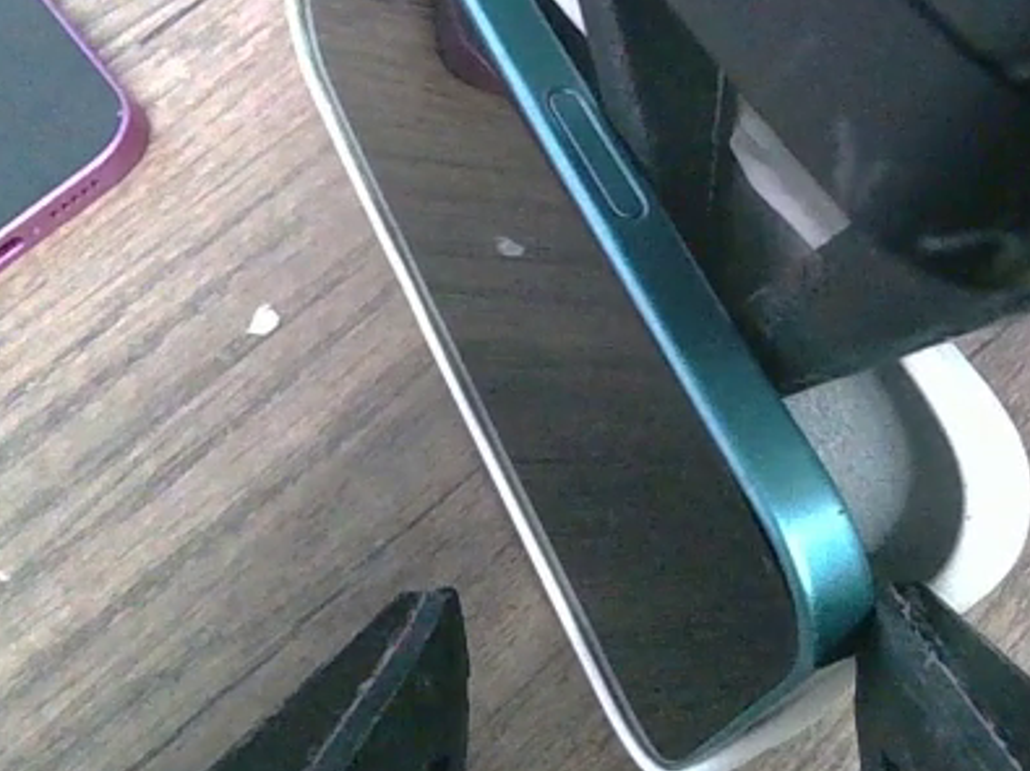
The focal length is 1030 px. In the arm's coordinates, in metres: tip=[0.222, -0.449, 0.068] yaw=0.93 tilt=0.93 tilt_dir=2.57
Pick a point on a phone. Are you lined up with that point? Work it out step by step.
Phone: at (676, 509)
Where the gripper would land if it went straight down: (675, 670)
Gap right in the image: about 0.002 m
Gap up in the image: about 0.013 m
Image right, in the arm's axes = (cos(yaw), sin(yaw)) = (cos(0.93), sin(0.93)) = (0.598, 0.802)
Image up, in the arm's axes = (-sin(yaw), cos(yaw)) = (-0.802, 0.598)
Move = gap right * image right + gap up * image up = 0.002 * (0.598, 0.802) + 0.013 * (-0.802, 0.598) = (-0.009, 0.009) m
Target = tip + move = (0.222, -0.449) + (-0.009, 0.009) = (0.213, -0.440) m
Distance to move = sqrt((-0.009)^2 + 0.009^2) = 0.013 m
Lined up (within 0.02 m)? 0.013 < 0.02, so yes
